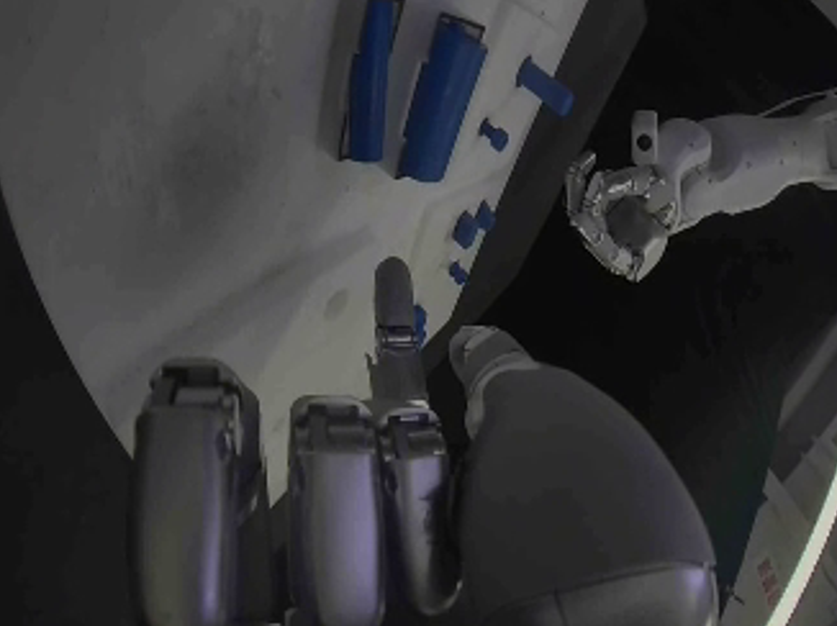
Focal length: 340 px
[INFO] the blue block located at [450, 73] actual length: 2.5 inches
